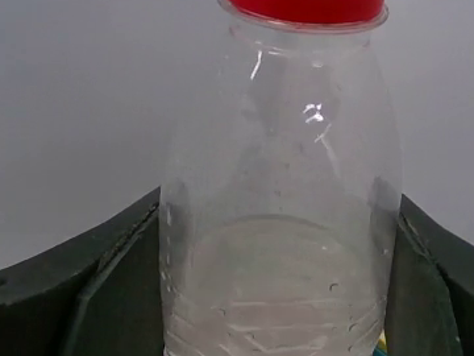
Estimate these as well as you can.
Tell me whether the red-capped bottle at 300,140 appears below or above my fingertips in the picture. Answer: Above
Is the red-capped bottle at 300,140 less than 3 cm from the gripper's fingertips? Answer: Nope
